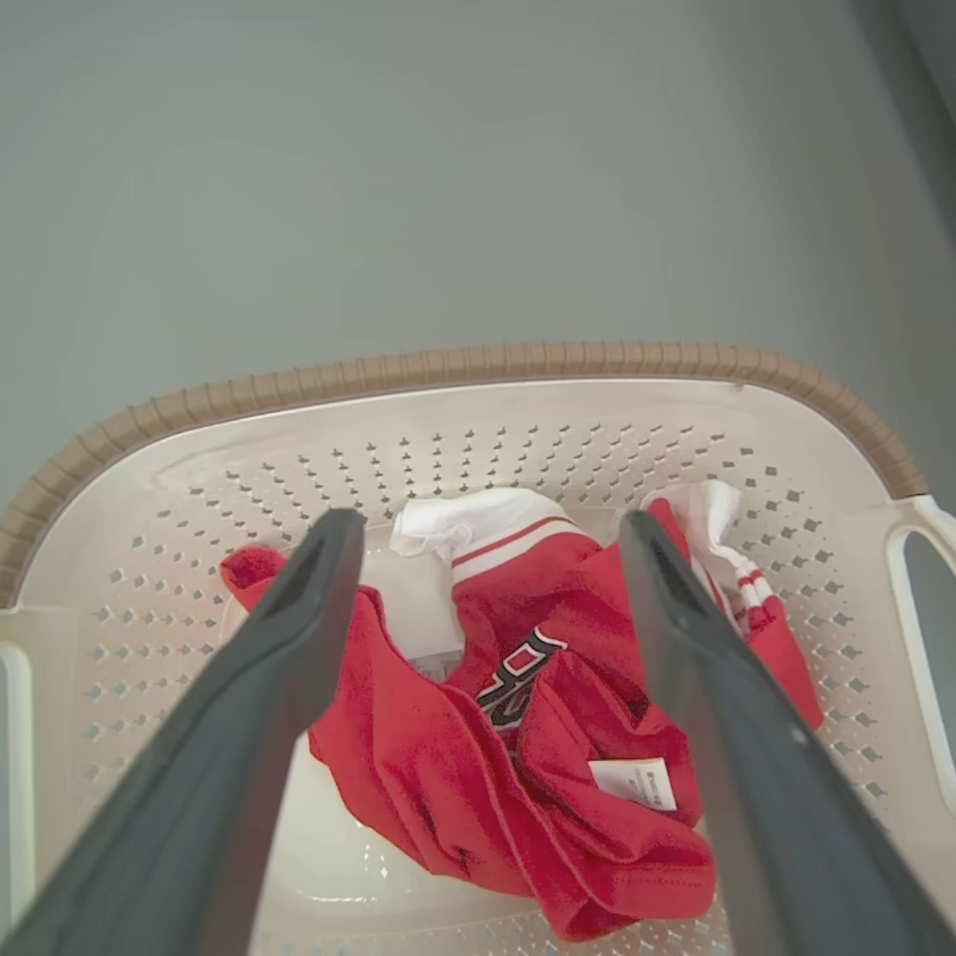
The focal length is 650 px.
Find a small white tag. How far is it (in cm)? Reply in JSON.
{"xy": [636, 785], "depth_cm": 23.4}
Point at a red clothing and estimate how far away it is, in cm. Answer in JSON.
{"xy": [551, 742], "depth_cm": 23.6}
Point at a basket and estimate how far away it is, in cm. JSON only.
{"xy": [457, 365], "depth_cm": 22.1}
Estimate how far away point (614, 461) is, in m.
0.297
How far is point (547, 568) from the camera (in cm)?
28.7
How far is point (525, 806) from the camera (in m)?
0.229
